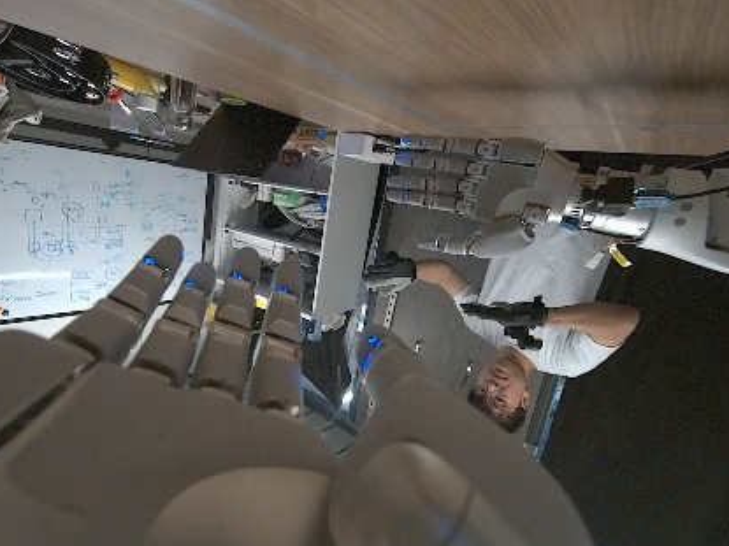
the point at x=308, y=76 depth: 50 cm
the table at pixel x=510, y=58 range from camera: 39 cm
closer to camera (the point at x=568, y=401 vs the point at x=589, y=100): The point at x=589, y=100
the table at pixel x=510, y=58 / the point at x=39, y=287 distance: 206 cm
